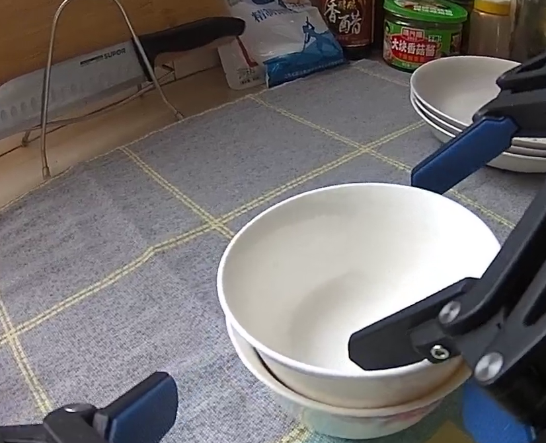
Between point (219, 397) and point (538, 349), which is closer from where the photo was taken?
point (538, 349)

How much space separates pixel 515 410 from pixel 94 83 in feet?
1.447

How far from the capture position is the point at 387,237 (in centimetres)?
22.6

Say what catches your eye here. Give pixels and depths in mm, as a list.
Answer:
- plain white bowl (359,275): 227 mm
- grey checked cloth (95,229): 345 mm
- flowered bowl (359,417): 157 mm

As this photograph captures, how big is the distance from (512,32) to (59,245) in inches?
22.39

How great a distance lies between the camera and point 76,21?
41.0cm

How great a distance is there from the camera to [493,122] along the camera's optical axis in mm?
197

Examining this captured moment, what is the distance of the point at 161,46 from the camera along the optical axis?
46.0 centimetres

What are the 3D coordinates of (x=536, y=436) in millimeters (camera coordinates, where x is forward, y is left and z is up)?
(89, -57, -47)

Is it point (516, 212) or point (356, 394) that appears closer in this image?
point (356, 394)

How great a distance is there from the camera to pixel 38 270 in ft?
1.025

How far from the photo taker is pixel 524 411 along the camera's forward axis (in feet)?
0.289

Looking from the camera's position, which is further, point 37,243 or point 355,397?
point 37,243

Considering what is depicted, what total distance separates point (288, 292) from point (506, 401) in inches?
5.16

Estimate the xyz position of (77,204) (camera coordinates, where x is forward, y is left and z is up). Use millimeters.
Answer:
(373, 156, 15)

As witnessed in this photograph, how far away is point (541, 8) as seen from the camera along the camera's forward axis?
0.487 metres

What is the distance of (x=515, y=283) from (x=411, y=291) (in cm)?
11.2

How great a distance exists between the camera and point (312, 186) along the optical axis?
37.0 cm
